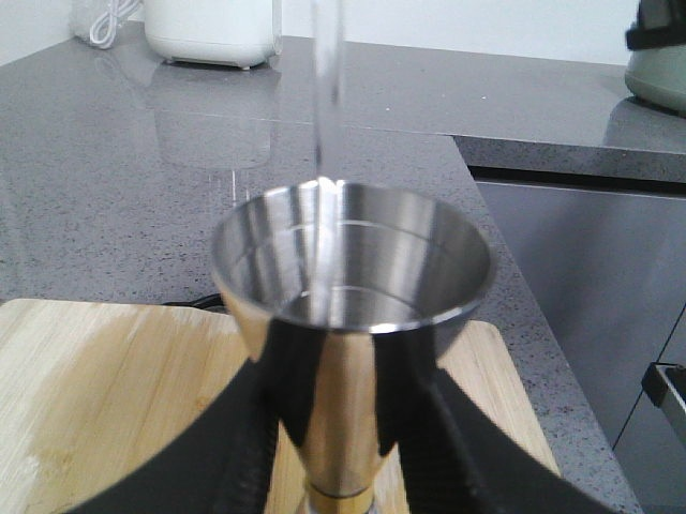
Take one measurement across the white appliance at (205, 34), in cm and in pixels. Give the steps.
Real size ≈ 20.8 cm
Endpoints: (146, 34), (280, 34)
Apparent size = 280 - 146 = 134 px
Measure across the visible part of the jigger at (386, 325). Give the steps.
Real size ≈ 4.0 cm
Endpoints: (259, 373), (487, 288)
Apparent size = √((487 - 259)² + (373 - 288)²) = 243 px
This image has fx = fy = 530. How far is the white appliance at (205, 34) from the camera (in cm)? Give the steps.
Distance = focal length · real size / apparent size = 530 · 20.8 / 134 = 82.3 cm
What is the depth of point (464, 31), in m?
1.17
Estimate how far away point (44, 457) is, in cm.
21.1
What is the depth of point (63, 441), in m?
0.22
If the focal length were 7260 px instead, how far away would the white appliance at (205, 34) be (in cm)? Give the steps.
Distance = focal length · real size / apparent size = 7260 · 20.8 / 134 = 1126.9 cm
